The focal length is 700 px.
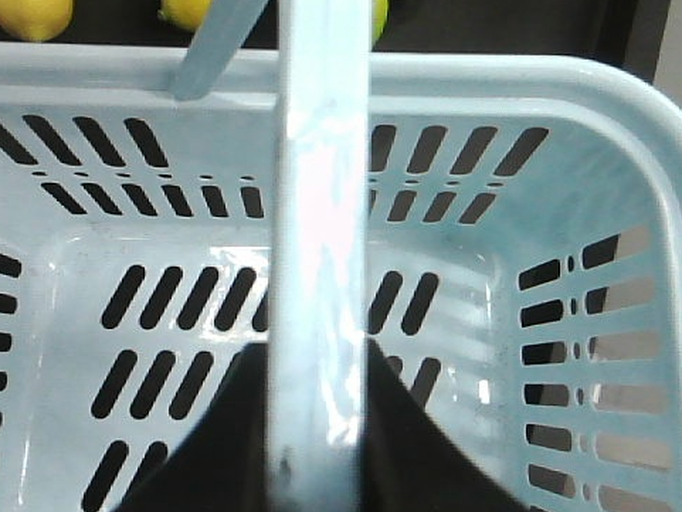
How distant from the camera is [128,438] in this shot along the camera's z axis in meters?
0.33

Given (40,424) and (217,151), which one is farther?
(40,424)

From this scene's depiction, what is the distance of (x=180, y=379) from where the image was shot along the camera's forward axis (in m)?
0.33

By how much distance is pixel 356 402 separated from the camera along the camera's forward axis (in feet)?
0.32

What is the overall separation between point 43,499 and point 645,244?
0.27m

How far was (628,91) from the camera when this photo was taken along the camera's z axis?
21.1 cm

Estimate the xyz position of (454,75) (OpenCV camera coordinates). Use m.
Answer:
(0.034, -0.054, 0.210)

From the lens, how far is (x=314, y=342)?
3.84 inches

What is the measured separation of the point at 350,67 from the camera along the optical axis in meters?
0.10

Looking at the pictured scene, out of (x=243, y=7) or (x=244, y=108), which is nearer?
(x=243, y=7)

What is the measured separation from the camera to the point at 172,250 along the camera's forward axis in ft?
1.12

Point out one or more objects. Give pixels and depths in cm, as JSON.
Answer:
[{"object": "basket", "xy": [539, 80], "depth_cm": 21.2}]

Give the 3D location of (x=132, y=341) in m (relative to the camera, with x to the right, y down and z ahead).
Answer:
(-0.099, 0.041, 0.334)

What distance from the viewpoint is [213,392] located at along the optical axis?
33.2 cm

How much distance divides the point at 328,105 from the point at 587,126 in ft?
0.46

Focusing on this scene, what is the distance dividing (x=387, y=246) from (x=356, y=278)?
246 millimetres

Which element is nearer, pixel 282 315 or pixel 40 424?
pixel 282 315

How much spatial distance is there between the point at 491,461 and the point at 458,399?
3.0 centimetres
